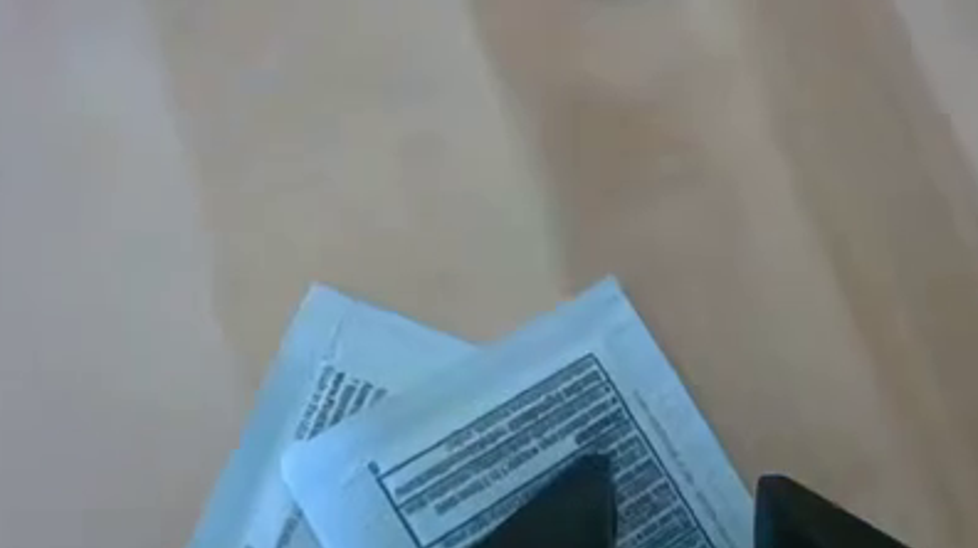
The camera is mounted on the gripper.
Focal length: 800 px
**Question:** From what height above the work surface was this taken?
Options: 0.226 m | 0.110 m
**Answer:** 0.110 m

